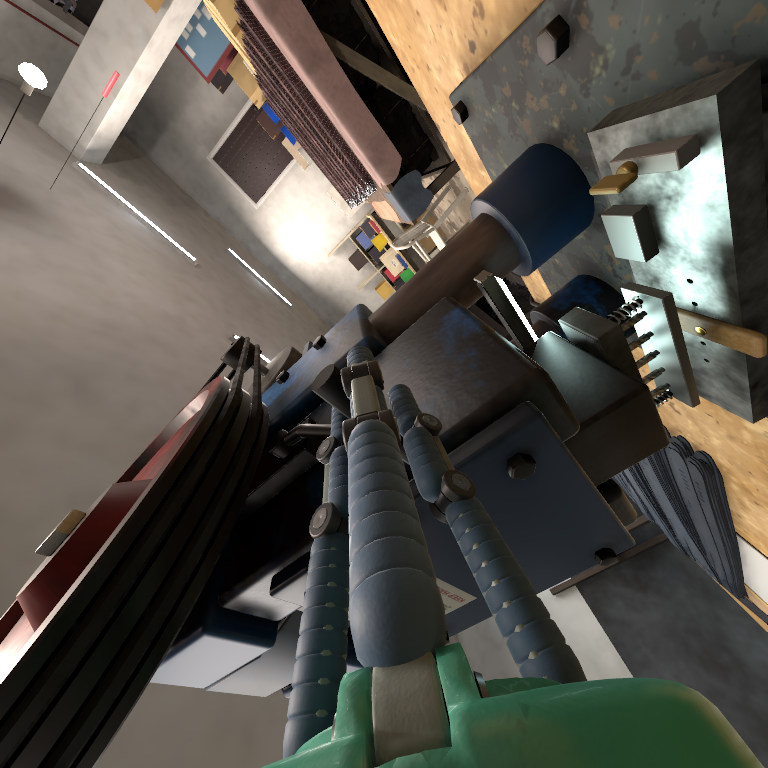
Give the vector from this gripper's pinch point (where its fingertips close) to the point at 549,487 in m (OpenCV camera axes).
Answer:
(0.127, 0.066, 0.032)

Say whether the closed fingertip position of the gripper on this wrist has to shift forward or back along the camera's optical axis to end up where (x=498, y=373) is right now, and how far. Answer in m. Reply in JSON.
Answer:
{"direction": "forward", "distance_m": 0.025}

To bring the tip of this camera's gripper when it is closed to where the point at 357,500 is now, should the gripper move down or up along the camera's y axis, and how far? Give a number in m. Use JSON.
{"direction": "down", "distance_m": 0.018}

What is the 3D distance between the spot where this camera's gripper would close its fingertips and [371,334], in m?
0.203

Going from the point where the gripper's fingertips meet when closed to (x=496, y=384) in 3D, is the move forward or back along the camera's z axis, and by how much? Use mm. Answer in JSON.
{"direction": "forward", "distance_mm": 20}

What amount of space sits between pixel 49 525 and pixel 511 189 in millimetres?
1900

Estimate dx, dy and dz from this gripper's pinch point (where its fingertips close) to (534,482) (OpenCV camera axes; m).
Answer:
(0.113, 0.060, 0.027)

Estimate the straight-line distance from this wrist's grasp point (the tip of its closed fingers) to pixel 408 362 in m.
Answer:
0.127

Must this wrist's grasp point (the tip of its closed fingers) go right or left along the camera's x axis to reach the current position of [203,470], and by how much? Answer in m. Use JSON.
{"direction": "left", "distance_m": 0.121}

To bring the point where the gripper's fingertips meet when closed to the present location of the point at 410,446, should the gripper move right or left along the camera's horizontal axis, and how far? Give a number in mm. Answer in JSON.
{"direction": "right", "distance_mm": 21}

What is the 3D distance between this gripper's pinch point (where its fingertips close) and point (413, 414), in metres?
0.031

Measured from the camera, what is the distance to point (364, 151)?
5.599 feet

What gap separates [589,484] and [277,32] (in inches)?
89.57

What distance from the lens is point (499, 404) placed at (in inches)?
7.37

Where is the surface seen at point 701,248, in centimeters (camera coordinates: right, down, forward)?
(22.4, -9.5, 20.5)

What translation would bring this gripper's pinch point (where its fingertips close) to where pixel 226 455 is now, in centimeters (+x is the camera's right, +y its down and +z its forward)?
(-11.6, 4.8, 5.4)

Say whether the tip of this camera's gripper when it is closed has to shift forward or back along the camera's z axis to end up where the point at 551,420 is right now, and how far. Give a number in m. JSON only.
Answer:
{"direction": "forward", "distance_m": 0.022}

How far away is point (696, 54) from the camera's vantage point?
177mm

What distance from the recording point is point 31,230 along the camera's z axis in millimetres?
2004

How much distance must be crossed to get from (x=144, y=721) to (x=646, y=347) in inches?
72.78
